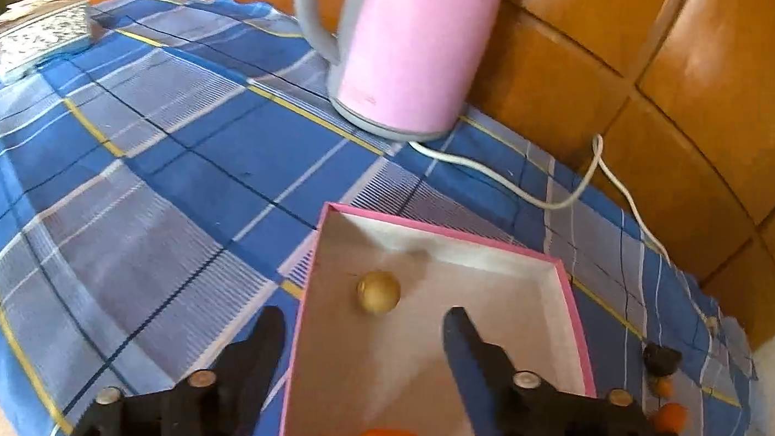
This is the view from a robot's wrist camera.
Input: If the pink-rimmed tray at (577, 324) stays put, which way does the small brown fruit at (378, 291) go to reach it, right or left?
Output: right
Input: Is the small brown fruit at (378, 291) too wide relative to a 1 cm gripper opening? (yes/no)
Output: yes
